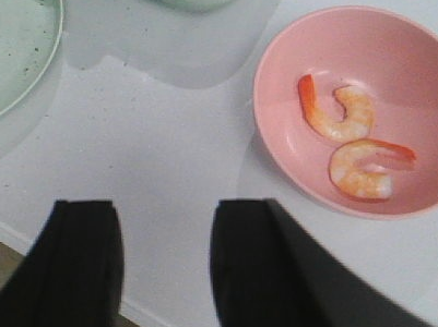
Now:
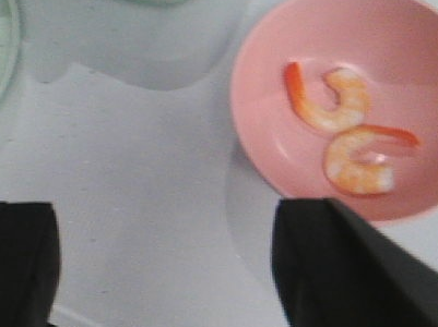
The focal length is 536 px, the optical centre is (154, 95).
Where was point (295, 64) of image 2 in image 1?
[309, 77]
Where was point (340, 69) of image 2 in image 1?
[349, 85]
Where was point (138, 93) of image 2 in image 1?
[164, 87]
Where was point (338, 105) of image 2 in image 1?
[345, 118]
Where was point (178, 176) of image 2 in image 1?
[194, 165]
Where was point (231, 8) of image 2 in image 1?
[255, 20]
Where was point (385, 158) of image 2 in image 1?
[384, 169]
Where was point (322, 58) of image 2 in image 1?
[334, 73]
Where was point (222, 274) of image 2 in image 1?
hidden
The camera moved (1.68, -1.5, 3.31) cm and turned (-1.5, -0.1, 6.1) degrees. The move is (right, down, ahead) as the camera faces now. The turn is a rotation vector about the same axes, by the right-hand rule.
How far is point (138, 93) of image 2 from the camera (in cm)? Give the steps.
Same point in image 1: (164, 87)
Lens distortion: small
Corrected for the turn = (164, 87) rotated by (1.5, 0.1, -6.1) degrees = (163, 72)
Disparity in x = 163 − 138 = 25 px
Pixels from centre = 163 − 154 = 9 px
Depth = (focal length × move right − pixels from centre × move ahead) ÷ disparity = (536 × 1.68 − 9 × 3.31) ÷ 25 = (900.48 − 29.79) ÷ 25 = 870.69 ÷ 25 = 34.8 cm
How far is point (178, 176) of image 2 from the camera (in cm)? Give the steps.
Same point in image 1: (194, 165)
Lens distortion: small
Corrected for the turn = (194, 165) rotated by (1.5, 0.1, -6.1) degrees = (201, 146)
Disparity in y = 146 − 176 = -30 px
Pixels from centre = 146 − 95 = 51 px
Depth = (focal length × move down − pixels from centre × move ahead) ÷ disparity = (536 × (-1.5) − 51 × 3.31) ÷ (-30) = (-804 − 168.81) ÷ (-30) = -972.81 ÷ (-30) = 32.4 cm
